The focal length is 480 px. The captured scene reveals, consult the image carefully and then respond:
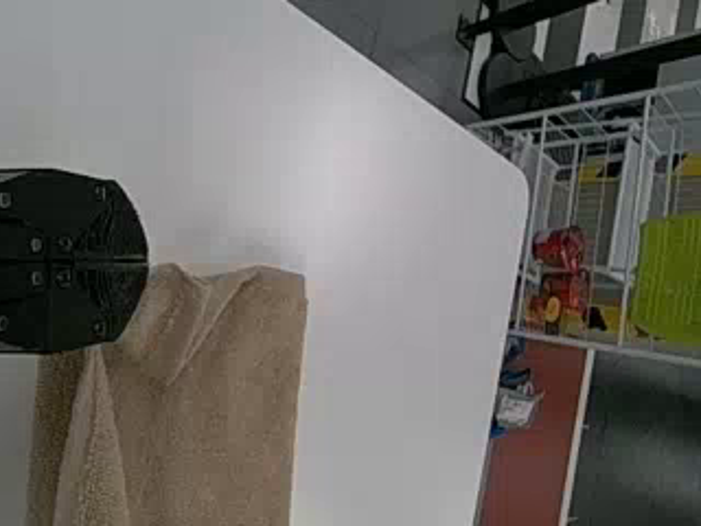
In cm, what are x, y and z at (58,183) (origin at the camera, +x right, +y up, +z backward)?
(-8.9, 2.5, -13.7)

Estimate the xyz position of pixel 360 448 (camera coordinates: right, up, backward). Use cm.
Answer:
(0.8, -16.4, -42.2)

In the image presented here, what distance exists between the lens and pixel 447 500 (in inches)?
20.20

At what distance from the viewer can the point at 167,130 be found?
11.38 inches

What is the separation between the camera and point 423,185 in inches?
18.19

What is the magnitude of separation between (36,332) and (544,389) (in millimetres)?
2634

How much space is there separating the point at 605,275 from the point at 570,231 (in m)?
0.42

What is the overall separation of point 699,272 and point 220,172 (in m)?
1.28

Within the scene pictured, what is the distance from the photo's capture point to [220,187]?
1.039ft

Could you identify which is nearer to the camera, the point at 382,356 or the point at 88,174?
the point at 88,174

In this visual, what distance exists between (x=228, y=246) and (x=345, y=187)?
0.385ft

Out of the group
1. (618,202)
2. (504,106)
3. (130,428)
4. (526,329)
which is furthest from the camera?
(504,106)

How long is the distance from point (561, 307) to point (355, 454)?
124.4 cm

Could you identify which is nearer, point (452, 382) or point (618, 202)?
point (452, 382)

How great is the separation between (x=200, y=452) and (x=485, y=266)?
35.7cm

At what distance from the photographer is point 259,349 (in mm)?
331

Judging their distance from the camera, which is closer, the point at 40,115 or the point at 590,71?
the point at 40,115

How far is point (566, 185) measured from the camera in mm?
2171

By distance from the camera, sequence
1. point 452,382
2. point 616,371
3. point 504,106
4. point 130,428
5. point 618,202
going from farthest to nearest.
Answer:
1. point 616,371
2. point 504,106
3. point 618,202
4. point 452,382
5. point 130,428

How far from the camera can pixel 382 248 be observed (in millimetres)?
426

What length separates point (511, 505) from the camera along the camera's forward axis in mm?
2302

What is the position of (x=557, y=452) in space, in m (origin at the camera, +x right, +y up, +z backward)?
(1.087, -1.004, -2.608)

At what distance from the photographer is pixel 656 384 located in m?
3.65
